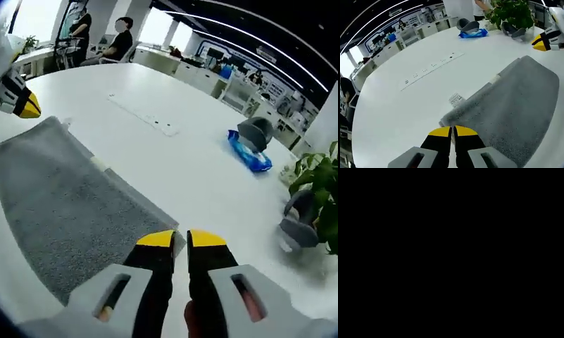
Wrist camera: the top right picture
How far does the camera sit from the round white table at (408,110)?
About 22.4 centimetres

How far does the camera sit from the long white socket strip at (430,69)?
About 33.0 centimetres

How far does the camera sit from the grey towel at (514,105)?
About 14.9 centimetres

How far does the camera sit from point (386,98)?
About 28.8 centimetres

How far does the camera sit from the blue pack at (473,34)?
About 46.4 centimetres

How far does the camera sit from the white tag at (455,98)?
About 21.3 centimetres

